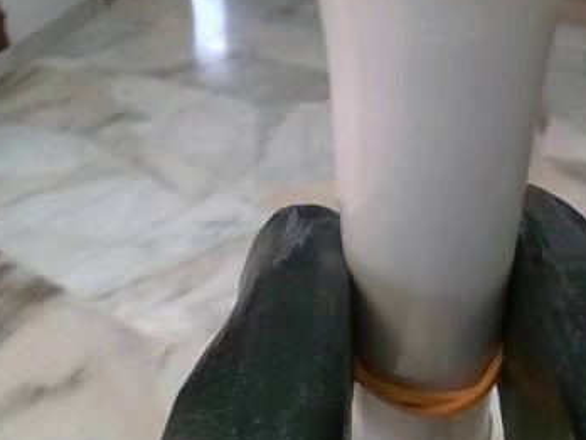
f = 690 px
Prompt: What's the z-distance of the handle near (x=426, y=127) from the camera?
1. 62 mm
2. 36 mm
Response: 1

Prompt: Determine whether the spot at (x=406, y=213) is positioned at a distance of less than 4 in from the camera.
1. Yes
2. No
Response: 1

